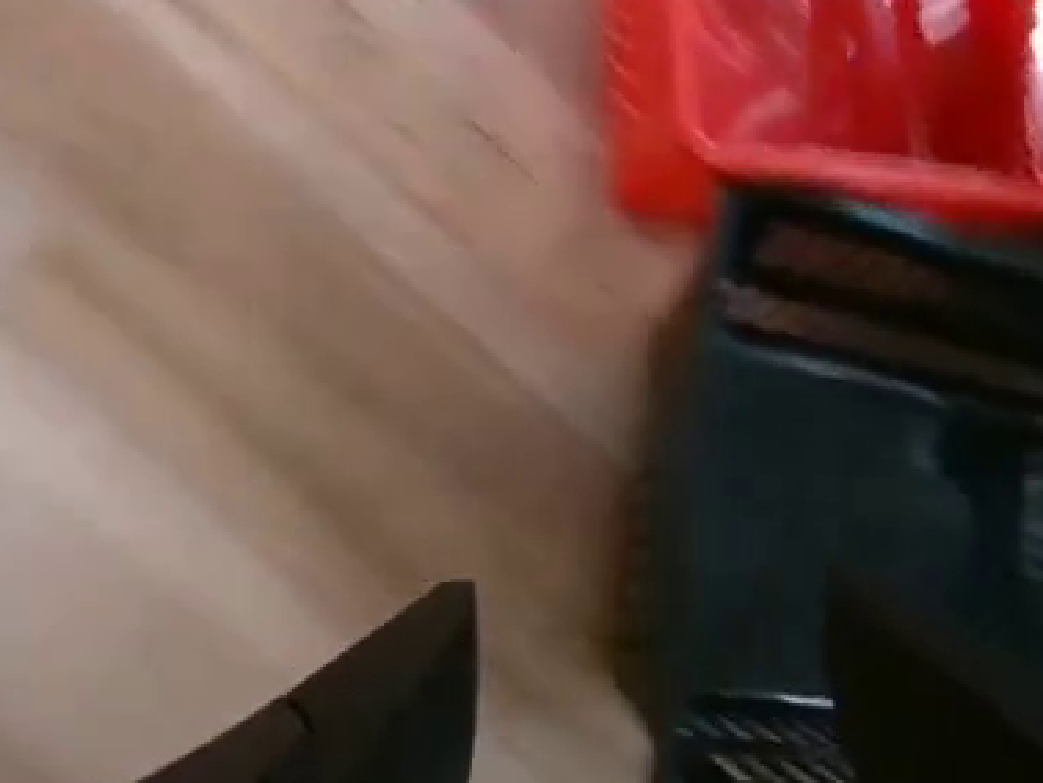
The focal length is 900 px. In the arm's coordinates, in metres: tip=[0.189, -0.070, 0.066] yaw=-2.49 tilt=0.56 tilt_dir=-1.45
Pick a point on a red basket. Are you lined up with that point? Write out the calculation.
Red basket: pixel (870, 89)
Spot straight below the gripper: (503, 595)
Offset right in the picture ≈ 0.095 m
Offset up in the picture ≈ 0.131 m
Picture right, in the arm's axes = (cos(yaw), sin(yaw)) = (cos(-2.49), sin(-2.49)) = (-0.795, -0.606)
Picture up, in the arm's axes = (-sin(yaw), cos(yaw)) = (0.606, -0.795)
Move = offset right × picture right + offset up × picture up = 0.095 × (-0.795, -0.606) + 0.131 × (0.606, -0.795) = (0.004, -0.162) m
New position = tip + move = (0.189, -0.070) + (0.004, -0.162) = (0.193, -0.232) m
Length of the move = √(0.004² + (-0.162)²) = 0.162 m
Lined up (within 0.02 m)? 0.162 ≥ 0.02, so no
